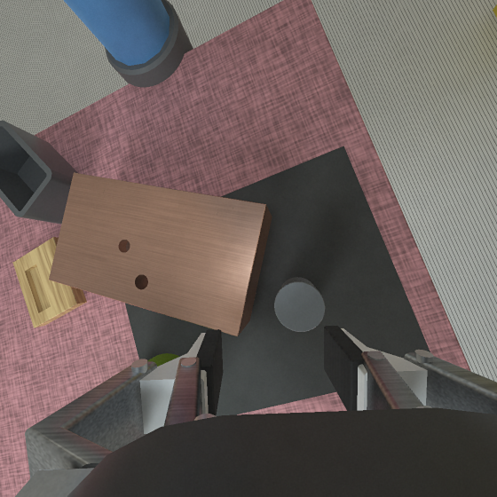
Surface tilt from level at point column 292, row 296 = 0°
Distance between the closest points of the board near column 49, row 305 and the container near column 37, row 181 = 0.7 inches
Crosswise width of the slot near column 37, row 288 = 0.7 inches
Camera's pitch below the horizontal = 78°
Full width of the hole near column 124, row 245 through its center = 0.5 inches
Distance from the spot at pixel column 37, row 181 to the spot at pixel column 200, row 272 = 10.1 inches
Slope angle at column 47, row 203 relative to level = 90°
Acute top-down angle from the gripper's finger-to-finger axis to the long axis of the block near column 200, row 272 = 14°
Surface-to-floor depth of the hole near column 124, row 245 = 0.3 inches
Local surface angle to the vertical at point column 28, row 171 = 90°
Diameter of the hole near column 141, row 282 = 0.5 inches
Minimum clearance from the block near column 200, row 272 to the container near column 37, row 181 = 1.2 inches
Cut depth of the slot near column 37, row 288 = 0.2 inches
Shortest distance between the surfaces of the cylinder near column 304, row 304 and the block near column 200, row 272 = 0.9 inches
